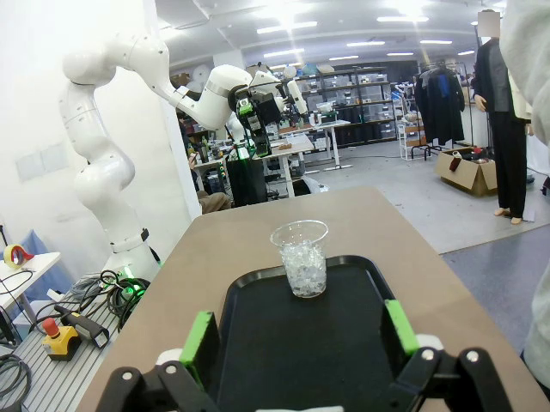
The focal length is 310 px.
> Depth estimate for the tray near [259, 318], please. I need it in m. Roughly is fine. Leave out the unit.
0.46
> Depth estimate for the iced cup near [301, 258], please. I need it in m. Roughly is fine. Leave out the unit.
0.45
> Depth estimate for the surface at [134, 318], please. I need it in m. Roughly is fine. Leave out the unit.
0.54
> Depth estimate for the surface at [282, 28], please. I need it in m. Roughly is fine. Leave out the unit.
4.94
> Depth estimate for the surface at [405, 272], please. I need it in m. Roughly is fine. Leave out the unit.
0.47
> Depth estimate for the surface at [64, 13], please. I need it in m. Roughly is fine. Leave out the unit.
1.52
